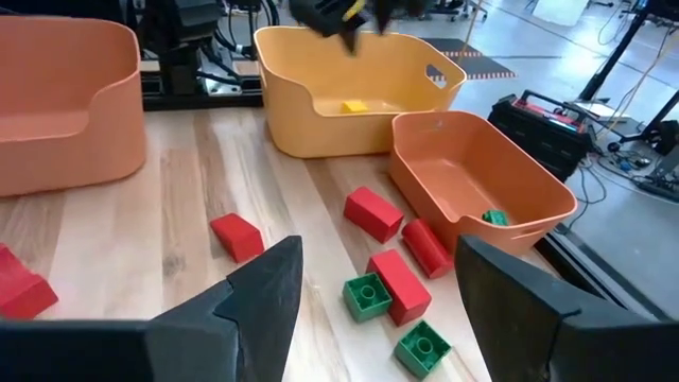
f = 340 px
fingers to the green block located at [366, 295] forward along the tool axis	165 mm
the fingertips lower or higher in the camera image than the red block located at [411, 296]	higher
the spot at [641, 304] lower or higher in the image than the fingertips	lower
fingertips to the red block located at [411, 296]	209 mm
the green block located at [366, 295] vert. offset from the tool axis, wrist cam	143 mm down
